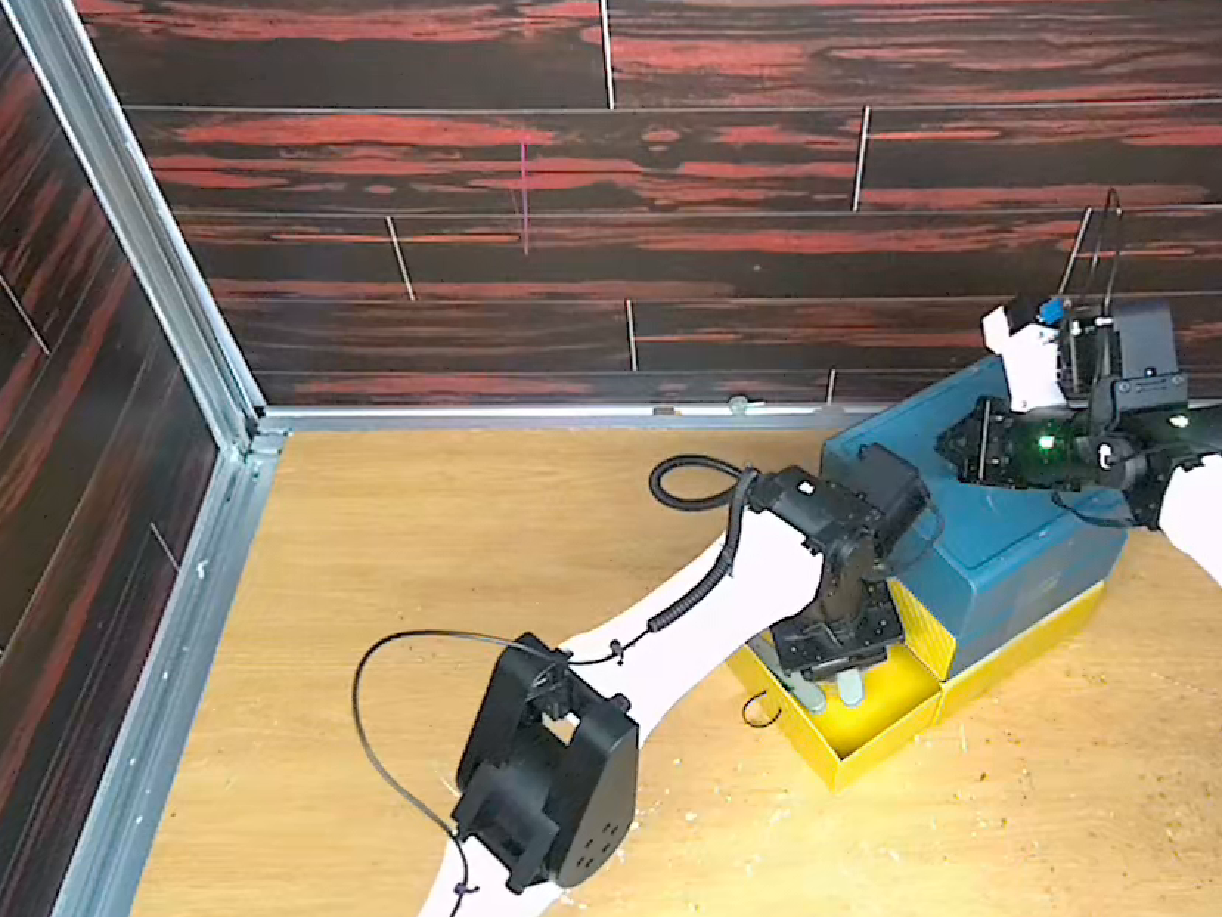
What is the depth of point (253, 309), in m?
1.15
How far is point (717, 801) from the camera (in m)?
0.94
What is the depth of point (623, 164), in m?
1.00
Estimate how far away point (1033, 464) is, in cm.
78.9
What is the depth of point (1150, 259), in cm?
109.5
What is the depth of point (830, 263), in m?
1.09
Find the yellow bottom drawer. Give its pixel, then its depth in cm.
(902, 696), 99.4 cm
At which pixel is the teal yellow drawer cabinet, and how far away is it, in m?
(999, 564), 0.825 m
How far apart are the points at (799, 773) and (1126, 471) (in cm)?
42.1
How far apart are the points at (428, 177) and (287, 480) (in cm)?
38.9
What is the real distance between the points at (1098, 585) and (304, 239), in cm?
85.0
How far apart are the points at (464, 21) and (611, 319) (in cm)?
34.1
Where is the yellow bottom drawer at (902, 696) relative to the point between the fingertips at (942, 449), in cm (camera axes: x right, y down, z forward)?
-1.9, 22.1, 8.3
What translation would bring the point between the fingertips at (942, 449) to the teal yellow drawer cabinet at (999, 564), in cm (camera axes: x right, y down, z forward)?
2.5, 9.4, -8.7
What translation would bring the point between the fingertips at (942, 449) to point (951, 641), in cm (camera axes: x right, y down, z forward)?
-0.1, 15.8, -3.8
